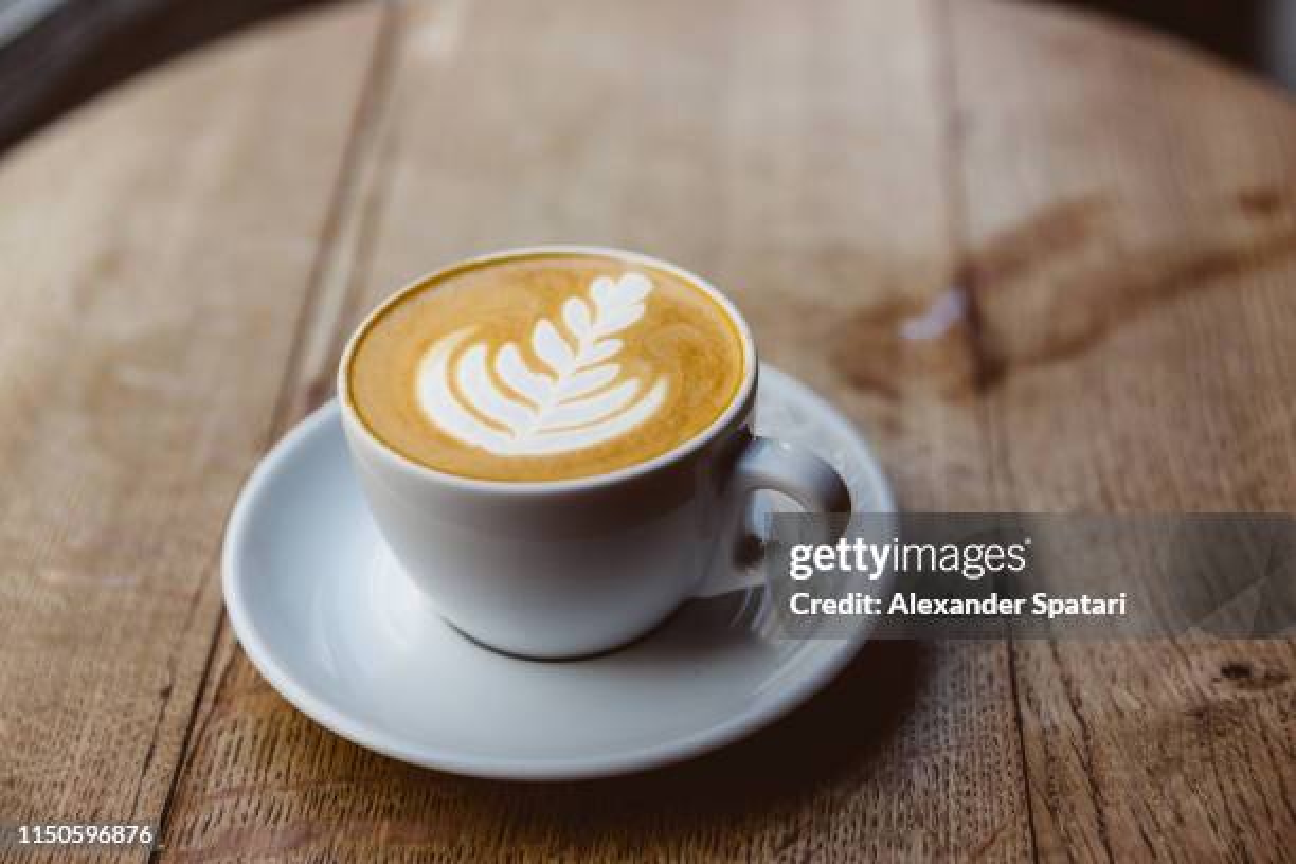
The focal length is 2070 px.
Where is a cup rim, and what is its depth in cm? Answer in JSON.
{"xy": [570, 481], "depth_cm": 45.3}
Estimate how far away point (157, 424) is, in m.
0.571
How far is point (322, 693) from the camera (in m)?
0.468
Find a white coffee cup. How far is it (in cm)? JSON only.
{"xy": [583, 522], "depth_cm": 45.5}
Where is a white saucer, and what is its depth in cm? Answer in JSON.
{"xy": [477, 691], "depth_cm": 48.0}
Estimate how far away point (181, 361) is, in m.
0.595
